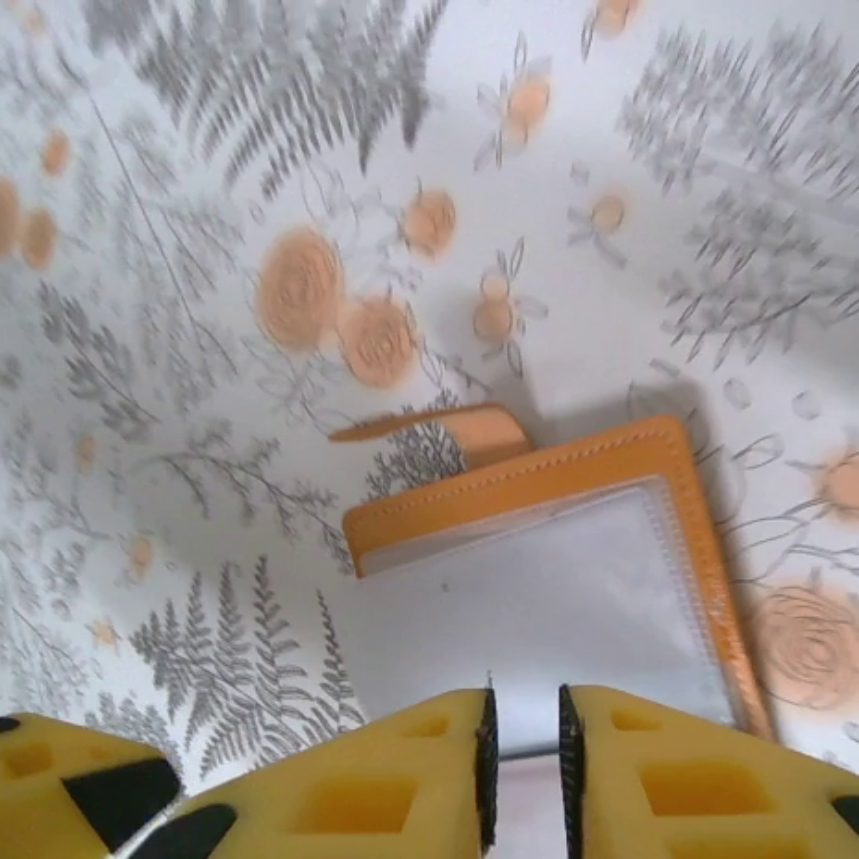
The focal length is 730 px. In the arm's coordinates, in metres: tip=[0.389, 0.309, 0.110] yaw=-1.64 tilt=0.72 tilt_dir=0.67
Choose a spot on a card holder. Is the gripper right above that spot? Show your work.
Card holder: at (534, 572)
Where the gripper would land: (705, 620)
Offset right in the picture ≈ -0.043 m
Offset up in the picture ≈ 0.009 m
Picture right, in the arm's axes = (cos(yaw), sin(yaw)) = (cos(-1.64), sin(-1.64)) = (-0.069, -0.998)
Picture up, in the arm's axes = (-sin(yaw), cos(yaw)) = (0.998, -0.069)
Move = offset right × picture right + offset up × picture up = -0.043 × (-0.069, -0.998) + 0.009 × (0.998, -0.069) = (0.012, 0.042) m
New position = tip + move = (0.389, 0.309) + (0.012, 0.042) = (0.401, 0.351) m
Length of the move = √(0.012² + 0.042²) = 0.044 m
Lined up (within 0.02 m)? 0.044 ≥ 0.02, so no
